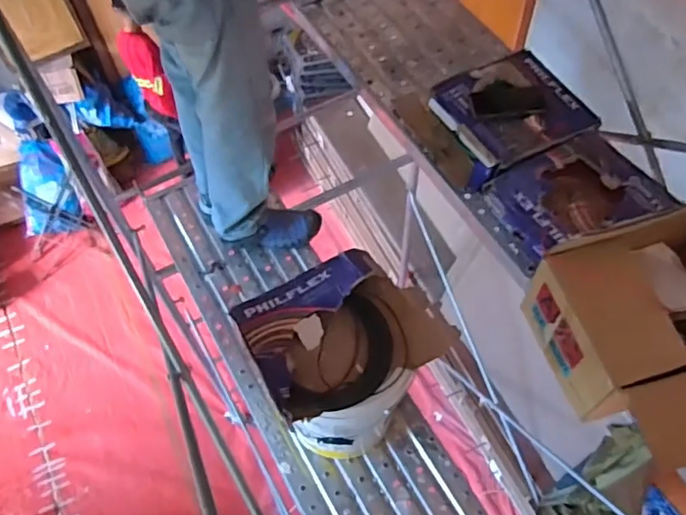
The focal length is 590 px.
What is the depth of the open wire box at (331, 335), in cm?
112.1
